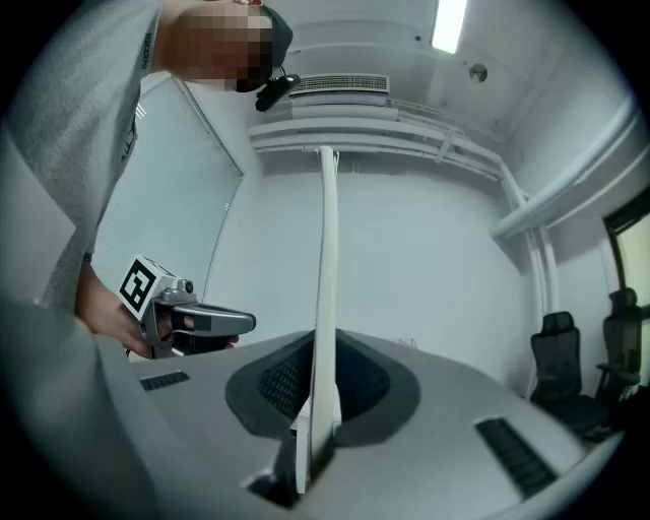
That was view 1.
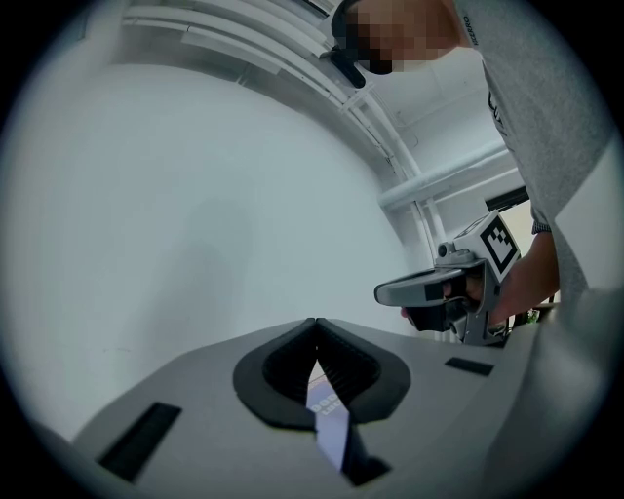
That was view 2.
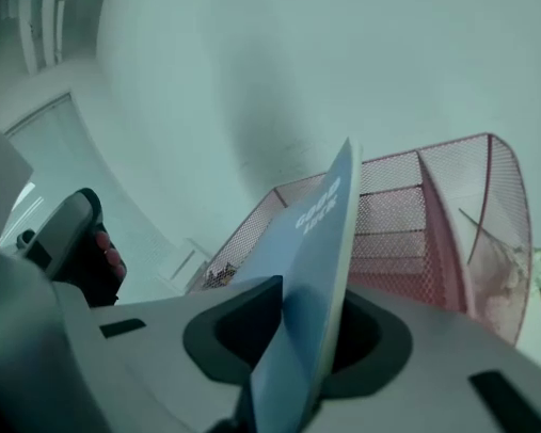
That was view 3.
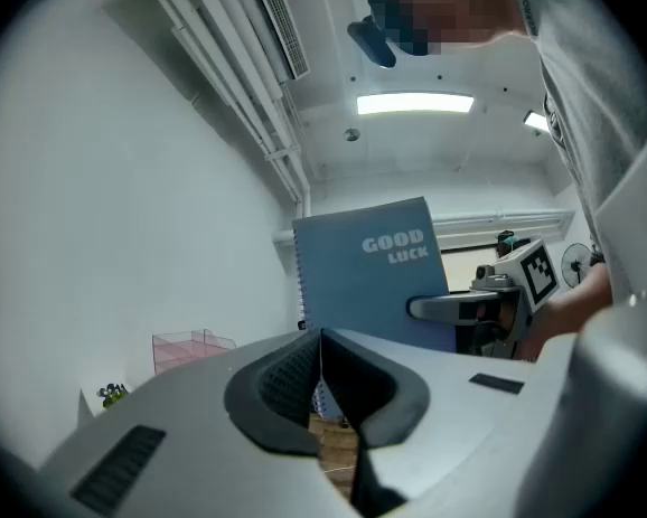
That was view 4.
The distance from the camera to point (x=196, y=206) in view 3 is 86.3 cm.
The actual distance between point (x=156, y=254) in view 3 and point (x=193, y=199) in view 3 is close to 61.4 cm.
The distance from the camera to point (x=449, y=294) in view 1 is 104.9 cm.
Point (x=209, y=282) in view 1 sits 101.0 cm from the camera.
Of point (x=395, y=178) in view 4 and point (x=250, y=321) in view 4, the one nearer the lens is point (x=250, y=321) in view 4.
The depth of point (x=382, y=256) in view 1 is 118.7 cm.
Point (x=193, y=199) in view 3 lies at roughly 82.9 cm from the camera.
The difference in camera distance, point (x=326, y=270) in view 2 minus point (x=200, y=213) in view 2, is 27.8 cm.
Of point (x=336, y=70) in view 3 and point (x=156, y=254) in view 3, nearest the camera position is point (x=336, y=70) in view 3.
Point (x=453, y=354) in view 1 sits 92.0 cm from the camera.
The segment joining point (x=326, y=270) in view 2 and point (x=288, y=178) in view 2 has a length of 47.7 cm.
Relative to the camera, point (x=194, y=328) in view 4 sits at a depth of 90.5 cm.
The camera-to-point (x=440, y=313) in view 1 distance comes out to 102.3 cm.
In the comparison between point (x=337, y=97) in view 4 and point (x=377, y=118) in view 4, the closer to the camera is point (x=337, y=97) in view 4.
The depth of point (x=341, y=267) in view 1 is 119.5 cm.
